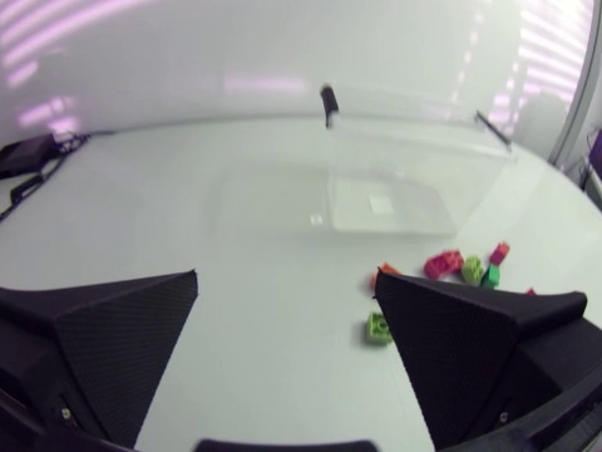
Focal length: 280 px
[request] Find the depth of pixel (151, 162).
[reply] approximately 53.5 centimetres
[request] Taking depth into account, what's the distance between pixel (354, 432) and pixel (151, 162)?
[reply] approximately 59.3 centimetres
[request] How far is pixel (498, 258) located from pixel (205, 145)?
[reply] approximately 62.7 centimetres
